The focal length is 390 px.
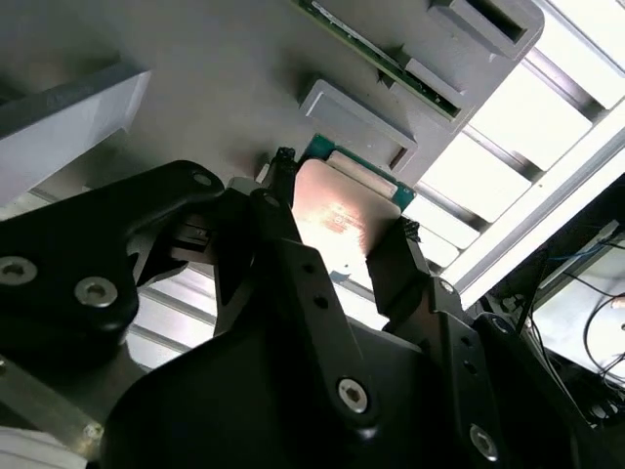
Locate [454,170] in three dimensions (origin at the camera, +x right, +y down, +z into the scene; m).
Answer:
(0.079, -0.034, 0.212)

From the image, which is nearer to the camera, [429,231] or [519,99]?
[519,99]

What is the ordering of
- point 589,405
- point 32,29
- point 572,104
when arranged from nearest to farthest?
point 32,29
point 572,104
point 589,405

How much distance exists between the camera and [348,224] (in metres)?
0.15

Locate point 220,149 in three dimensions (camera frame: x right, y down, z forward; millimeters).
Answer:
(-47, -43, 200)

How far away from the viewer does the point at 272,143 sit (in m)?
0.20

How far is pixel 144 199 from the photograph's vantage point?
89mm

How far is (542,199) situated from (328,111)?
13.6 centimetres

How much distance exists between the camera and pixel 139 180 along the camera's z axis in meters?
0.09

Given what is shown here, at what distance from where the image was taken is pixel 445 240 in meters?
0.24

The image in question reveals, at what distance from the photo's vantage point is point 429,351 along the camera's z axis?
0.300ft

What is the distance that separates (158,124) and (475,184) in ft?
0.56

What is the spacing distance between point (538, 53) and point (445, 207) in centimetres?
8.8

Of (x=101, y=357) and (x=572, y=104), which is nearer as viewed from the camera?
(x=101, y=357)

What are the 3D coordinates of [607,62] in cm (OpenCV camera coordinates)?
(14.0, -8.0, 18.1)

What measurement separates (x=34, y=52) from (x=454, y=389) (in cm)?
21.8

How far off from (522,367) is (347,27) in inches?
5.57

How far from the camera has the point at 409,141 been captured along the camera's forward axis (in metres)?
0.18

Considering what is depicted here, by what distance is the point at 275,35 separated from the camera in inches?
6.73

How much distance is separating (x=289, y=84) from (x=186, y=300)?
6.42 inches

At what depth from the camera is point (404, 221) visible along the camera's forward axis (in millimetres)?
146

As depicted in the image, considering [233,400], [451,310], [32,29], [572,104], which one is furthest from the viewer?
[572,104]
